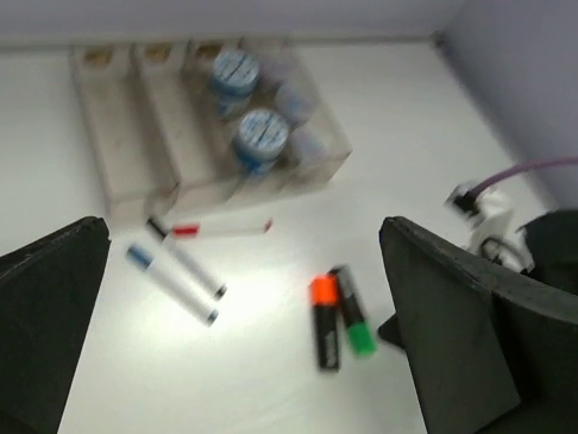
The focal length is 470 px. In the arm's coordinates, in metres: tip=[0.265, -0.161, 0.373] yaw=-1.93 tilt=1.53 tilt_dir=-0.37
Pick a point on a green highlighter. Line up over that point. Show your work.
Green highlighter: at (358, 333)
Where the gripper would land: (146, 415)
Offset right in the picture ≈ 0.225 m
Offset up in the picture ≈ 0.092 m
Picture right, in the arm's axes = (cos(yaw), sin(yaw)) = (cos(-1.93), sin(-1.93)) = (-0.352, -0.936)
Picture up, in the arm's axes = (-sin(yaw), cos(yaw)) = (0.936, -0.352)
Move = offset right · picture right + offset up · picture up = 0.225 · (-0.352, -0.936) + 0.092 · (0.936, -0.352) = (0.007, -0.243) m
New position = tip + move = (0.265, -0.161) + (0.007, -0.243) = (0.272, -0.404) m
Distance to move = √(0.007² + (-0.243)²) = 0.243 m
Lined up before moving (within 0.02 m)? 0.243 ≥ 0.02, so no
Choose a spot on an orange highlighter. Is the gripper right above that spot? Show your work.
Orange highlighter: at (324, 291)
Where the gripper would land: (146, 415)
Offset right in the picture ≈ 0.186 m
Offset up in the picture ≈ 0.138 m
Picture right, in the arm's axes = (cos(yaw), sin(yaw)) = (cos(-1.93), sin(-1.93)) = (-0.352, -0.936)
Picture up, in the arm's axes = (-sin(yaw), cos(yaw)) = (0.936, -0.352)
Move = offset right · picture right + offset up · picture up = 0.186 · (-0.352, -0.936) + 0.138 · (0.936, -0.352) = (0.064, -0.223) m
New position = tip + move = (0.265, -0.161) + (0.064, -0.223) = (0.329, -0.384) m
Distance to move = √(0.064² + (-0.223)²) = 0.232 m
Lined up (within 0.02 m)? 0.232 ≥ 0.02, so no
